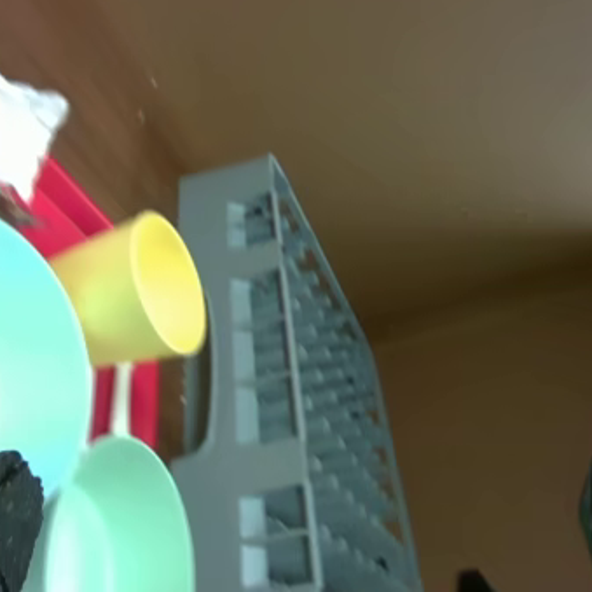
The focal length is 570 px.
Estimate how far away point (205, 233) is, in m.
0.541
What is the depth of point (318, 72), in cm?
65.5
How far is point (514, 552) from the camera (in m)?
0.835
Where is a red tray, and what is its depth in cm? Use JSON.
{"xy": [70, 217], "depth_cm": 37.2}
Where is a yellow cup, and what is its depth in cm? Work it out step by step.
Location: (128, 276)
Opposite edges: (108, 230), (161, 356)
Apparent span = √((161 - 108)² + (356 - 230)²) = 137 px
Real span ≈ 6.8 cm
Distance from the camera = focal length × real span / apparent span = 570 × 6.8 / 137 = 28.3 cm
